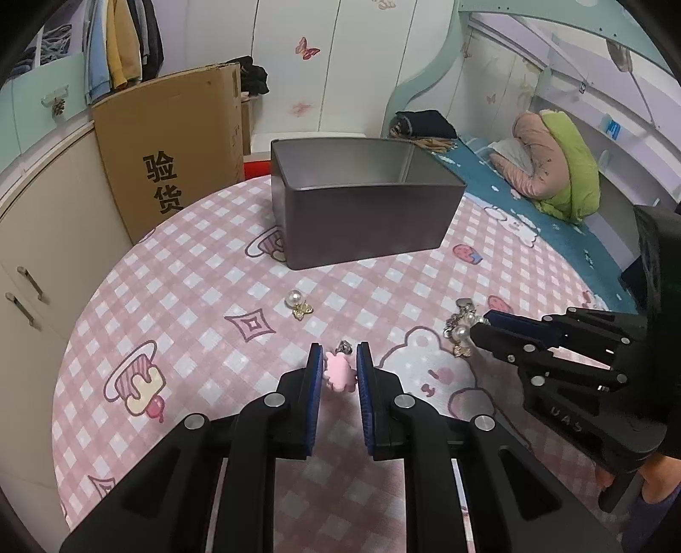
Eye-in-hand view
In camera coordinates, pixel (x=423, y=86) has a depth of 115 centimetres.
The distance between the camera and pixel (x=127, y=295) comes out to 16 centimetres.
Pixel (x=184, y=164) sits 62 centimetres from the camera.
A string stretched from pixel (x=474, y=182) to pixel (x=423, y=86) would measure 69 centimetres.
In this photo, of pixel (x=193, y=106) and pixel (x=363, y=284), the one closer to the camera is pixel (x=363, y=284).
Pixel (x=474, y=182) is at a depth of 106 centimetres.
